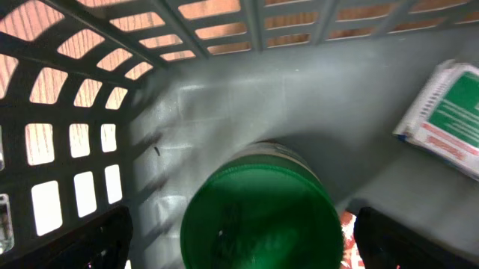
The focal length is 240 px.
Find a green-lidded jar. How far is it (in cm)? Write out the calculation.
Pixel: (262, 223)
Edges: (188, 205), (333, 205)
Size in the image = 333 - 188 = 145 px
Real size ≈ 5.6 cm
Depth = focal length * real size / size in the image = 240 * 5.6 / 145 = 9.3 cm
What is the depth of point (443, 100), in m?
0.138
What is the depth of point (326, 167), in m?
0.172
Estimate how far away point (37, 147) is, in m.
0.119
